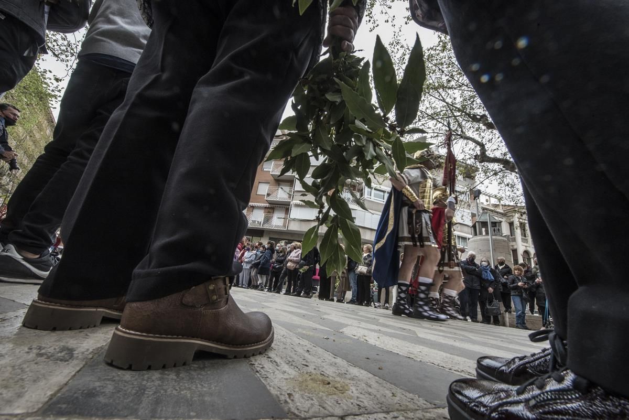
At full length, the brown leather boot located at [186, 329] measures close to 27 cm.
In reality, the brown leather boot located at [186, 329] is 12 cm wide.
Width-wise, the black shiny leather shoe located at [525, 363] comes in at 8 cm.
